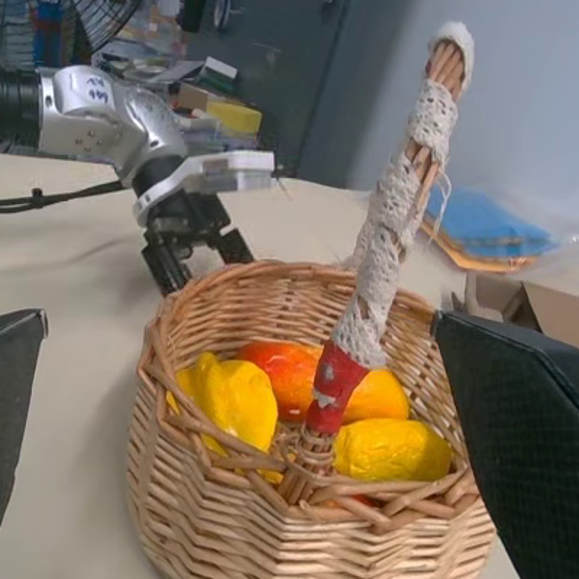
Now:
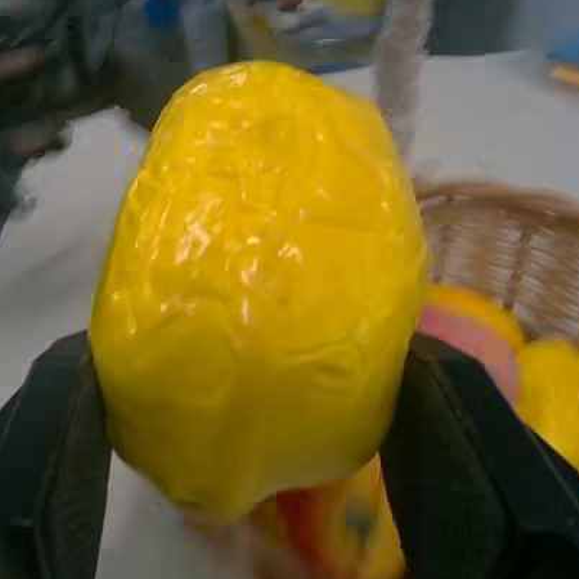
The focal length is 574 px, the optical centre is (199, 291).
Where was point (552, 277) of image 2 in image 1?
[401, 346]
